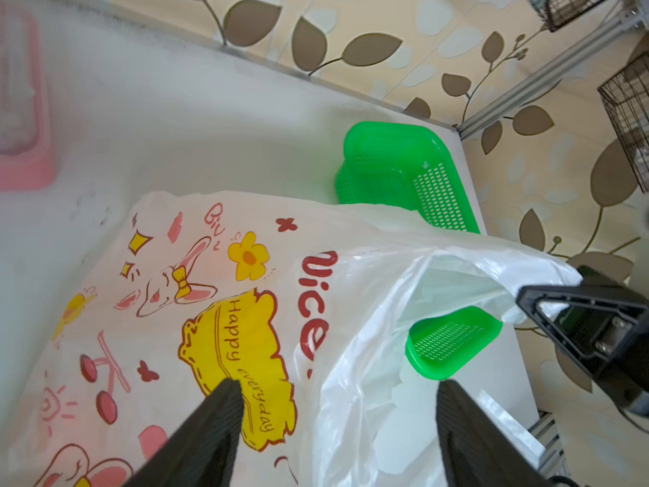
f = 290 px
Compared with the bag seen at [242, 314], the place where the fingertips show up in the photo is lower.
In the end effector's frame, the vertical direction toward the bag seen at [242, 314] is down.
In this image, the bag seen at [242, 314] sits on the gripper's left.
